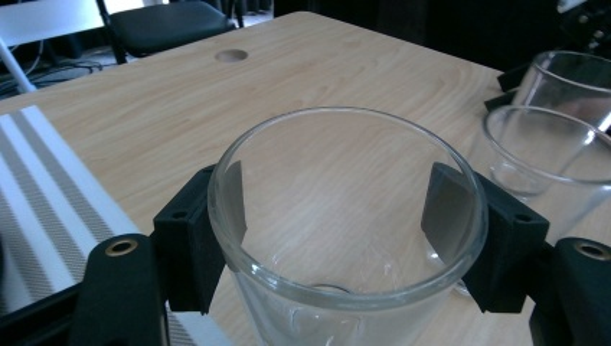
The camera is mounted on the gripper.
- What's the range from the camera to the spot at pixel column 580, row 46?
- 30.9 centimeters
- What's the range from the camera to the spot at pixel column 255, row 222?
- 11.1 centimeters
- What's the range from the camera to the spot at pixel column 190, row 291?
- 7.4 centimeters
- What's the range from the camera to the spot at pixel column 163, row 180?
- 27.6 centimeters
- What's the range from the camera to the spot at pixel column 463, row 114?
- 36.6 centimeters
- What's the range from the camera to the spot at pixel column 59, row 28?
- 144.6 centimeters
